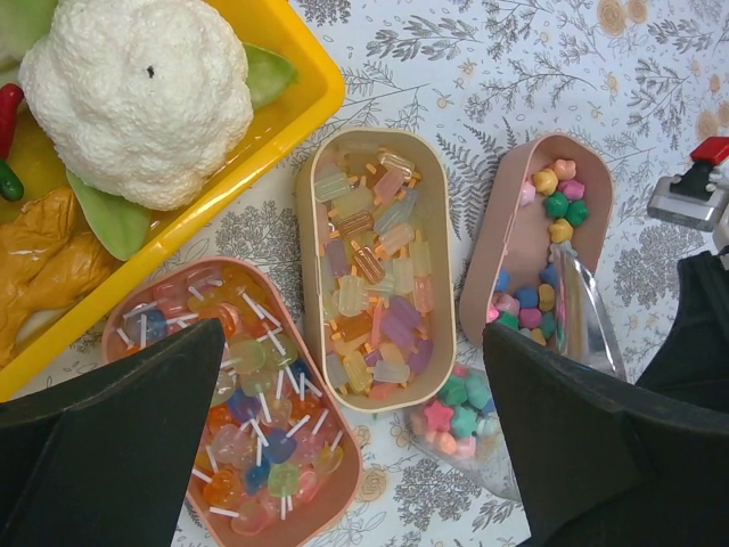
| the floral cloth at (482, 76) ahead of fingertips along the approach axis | 29.4 centimeters. |
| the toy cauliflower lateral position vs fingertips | 9.9 centimeters left. |
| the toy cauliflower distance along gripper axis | 11.1 centimeters. |
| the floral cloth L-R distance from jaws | 10.8 centimeters right. |
